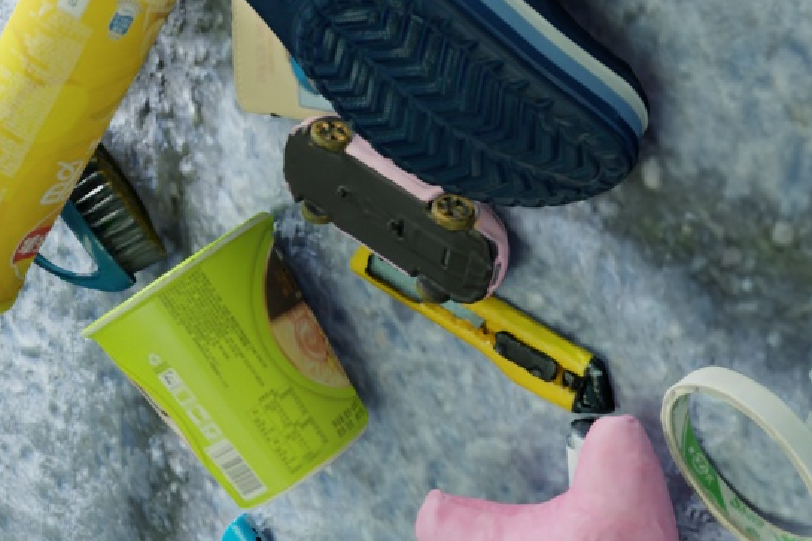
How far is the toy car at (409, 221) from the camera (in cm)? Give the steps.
Opposite edges: (284, 145), (501, 276)
True span parallel to the image plane ≈ 11.7 cm
Span in pixels = √((501 − 284)² + (276 − 145)²) = 253 px
Focal length ≈ 1370 px
Distance from the camera = focal length × true span / span in pixels = 1370 × 11.7 / 253 = 63.4 cm
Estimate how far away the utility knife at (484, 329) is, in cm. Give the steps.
Opposite edges: (356, 251), (616, 407)
True span parallel to the image plane ≈ 14.1 cm
Span in pixels = √((616 − 356)² + (407 − 251)²) = 303 px
Distance from the camera = focal length × true span / span in pixels = 1370 × 14.1 / 303 = 63.8 cm
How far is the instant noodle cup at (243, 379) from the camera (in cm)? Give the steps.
Opposite edges: (174, 266), (313, 473)
True span parallel to the image plane ≈ 12.7 cm
Span in pixels = √((313 − 174)² + (473 − 266)²) = 249 px
Distance from the camera = focal length × true span / span in pixels = 1370 × 12.7 / 249 = 69.9 cm
